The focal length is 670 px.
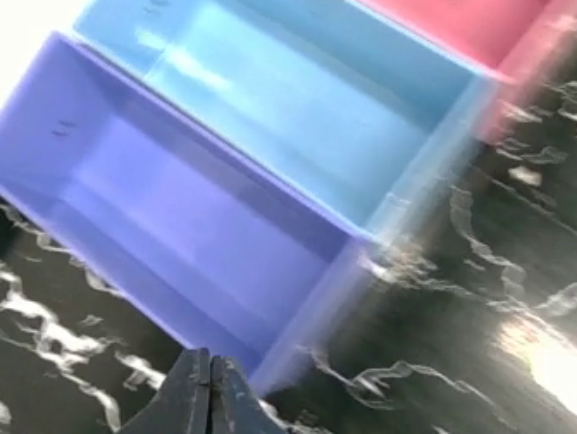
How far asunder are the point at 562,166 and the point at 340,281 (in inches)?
5.15

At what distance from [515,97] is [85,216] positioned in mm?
219

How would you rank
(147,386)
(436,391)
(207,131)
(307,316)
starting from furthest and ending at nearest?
(147,386), (436,391), (207,131), (307,316)

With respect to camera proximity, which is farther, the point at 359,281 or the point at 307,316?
the point at 359,281

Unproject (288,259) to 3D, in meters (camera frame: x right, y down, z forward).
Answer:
(0.000, 0.021, 0.326)

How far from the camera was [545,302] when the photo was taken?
0.303 meters

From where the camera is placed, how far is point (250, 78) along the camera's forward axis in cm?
35.2

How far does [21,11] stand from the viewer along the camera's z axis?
0.343 metres

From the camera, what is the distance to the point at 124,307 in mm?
341

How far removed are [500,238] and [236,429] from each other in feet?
0.794

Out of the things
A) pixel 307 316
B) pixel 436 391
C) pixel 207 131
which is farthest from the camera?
pixel 436 391

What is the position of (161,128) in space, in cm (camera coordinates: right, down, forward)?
(-6.8, -4.6, 35.5)

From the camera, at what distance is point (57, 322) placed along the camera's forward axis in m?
0.346

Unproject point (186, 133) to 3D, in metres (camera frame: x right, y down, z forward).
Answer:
(-0.053, -0.043, 0.349)

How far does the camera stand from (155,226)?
0.344 meters

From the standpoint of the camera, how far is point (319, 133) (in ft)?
1.107

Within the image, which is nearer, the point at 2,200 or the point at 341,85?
the point at 341,85

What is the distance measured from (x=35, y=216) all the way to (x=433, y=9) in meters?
0.212

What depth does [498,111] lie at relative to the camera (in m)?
0.299

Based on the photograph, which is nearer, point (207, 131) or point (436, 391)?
point (207, 131)

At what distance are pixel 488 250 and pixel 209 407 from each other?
23.2cm

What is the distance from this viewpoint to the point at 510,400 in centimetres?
29.6

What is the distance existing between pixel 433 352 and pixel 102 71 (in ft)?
0.661
